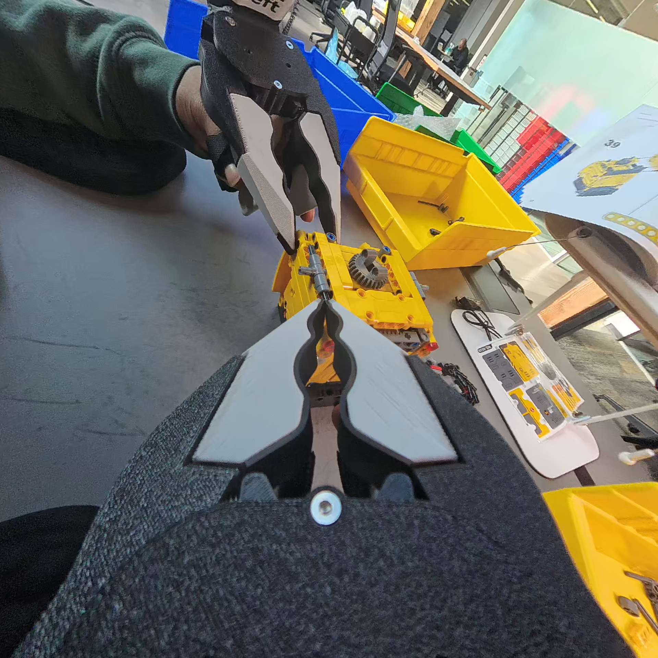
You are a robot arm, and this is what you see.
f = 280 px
**What is the depth value of the surface at 84,574, in inches? Answer in JSON.**
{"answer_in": 1.8}

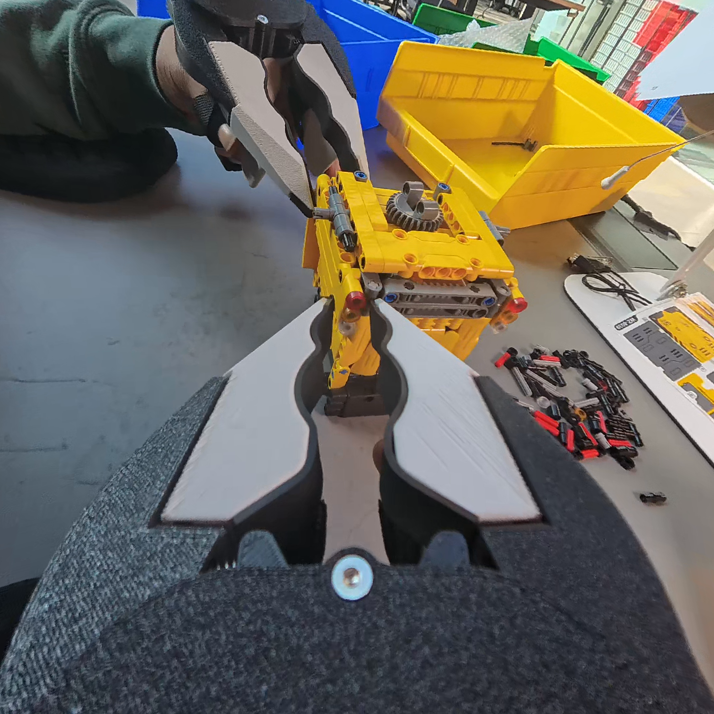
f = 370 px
**What is the depth value of the surface at 519,533, in inches? Answer in JSON.**
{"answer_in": 2.5}

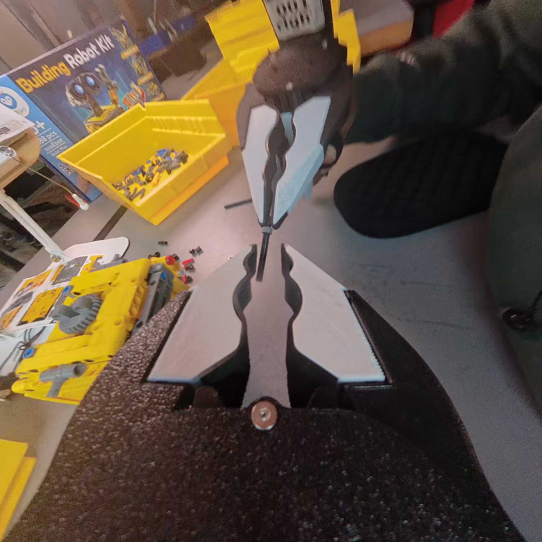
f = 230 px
**What is the depth value of the surface at 334,195, in inches? Answer in JSON.**
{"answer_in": 11.3}

